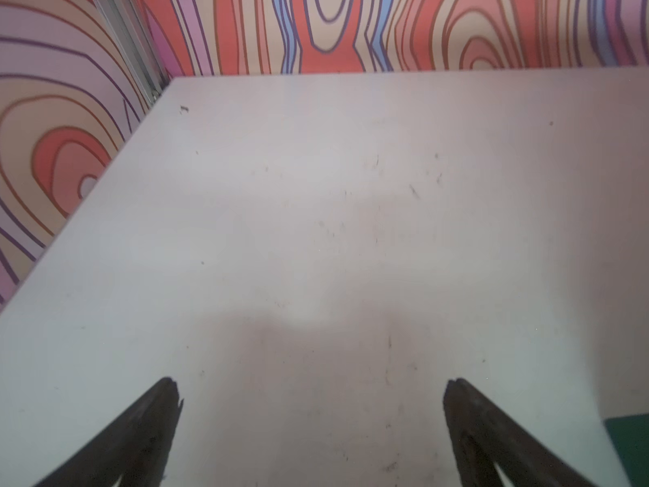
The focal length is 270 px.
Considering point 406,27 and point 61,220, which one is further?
point 406,27

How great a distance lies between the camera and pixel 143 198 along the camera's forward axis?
0.803ft

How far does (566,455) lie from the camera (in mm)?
142

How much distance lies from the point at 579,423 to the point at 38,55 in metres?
0.51

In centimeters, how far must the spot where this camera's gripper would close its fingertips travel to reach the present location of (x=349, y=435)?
7.0

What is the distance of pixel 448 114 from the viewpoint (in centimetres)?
30.9

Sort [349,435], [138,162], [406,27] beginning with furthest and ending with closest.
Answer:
[406,27] > [138,162] > [349,435]

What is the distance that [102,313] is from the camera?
0.18 m

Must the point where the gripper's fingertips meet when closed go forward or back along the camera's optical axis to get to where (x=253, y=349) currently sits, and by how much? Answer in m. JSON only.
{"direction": "forward", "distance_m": 0.074}

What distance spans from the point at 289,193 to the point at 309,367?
14.0 cm

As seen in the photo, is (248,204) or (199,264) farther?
(248,204)

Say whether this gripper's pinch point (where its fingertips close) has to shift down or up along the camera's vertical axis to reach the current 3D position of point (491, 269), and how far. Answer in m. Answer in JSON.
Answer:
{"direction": "up", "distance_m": 0.032}

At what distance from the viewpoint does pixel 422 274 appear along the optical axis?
198 mm

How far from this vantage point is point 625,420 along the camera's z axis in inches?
5.85

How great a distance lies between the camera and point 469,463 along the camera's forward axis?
0.09 m

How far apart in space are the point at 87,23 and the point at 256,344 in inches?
16.45

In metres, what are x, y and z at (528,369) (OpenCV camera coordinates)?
(0.116, 0.067, 0.164)

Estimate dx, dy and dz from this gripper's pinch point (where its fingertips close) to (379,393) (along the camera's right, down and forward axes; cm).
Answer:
(3.6, 3.0, 6.1)

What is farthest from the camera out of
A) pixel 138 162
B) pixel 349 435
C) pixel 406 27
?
pixel 406 27

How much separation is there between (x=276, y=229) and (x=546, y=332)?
19.1 centimetres

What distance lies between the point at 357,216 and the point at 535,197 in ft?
0.49

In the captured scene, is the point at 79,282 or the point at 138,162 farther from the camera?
the point at 138,162

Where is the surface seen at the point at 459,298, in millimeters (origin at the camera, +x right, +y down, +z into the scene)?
(89, 34, 188)

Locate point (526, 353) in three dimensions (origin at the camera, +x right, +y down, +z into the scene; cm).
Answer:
(11.8, 6.0, 16.9)

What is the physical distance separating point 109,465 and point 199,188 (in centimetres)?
22.3

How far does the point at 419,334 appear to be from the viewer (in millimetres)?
175

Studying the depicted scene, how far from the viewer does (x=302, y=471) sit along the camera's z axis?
137mm
